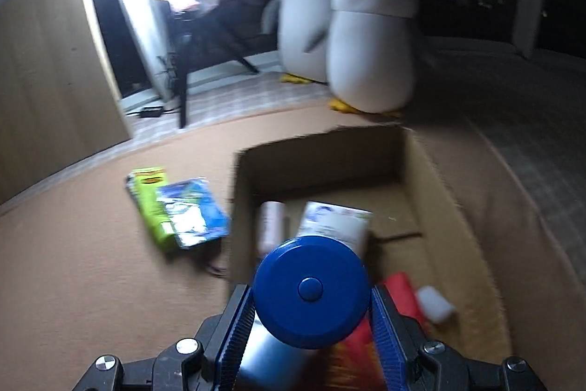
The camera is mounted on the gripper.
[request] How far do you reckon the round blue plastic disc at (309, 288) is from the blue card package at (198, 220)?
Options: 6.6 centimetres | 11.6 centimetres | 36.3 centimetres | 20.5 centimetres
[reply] 20.5 centimetres
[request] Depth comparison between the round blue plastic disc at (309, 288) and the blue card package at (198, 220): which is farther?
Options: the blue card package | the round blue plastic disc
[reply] the blue card package
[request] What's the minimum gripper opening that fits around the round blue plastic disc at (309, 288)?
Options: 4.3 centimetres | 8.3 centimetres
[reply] 4.3 centimetres
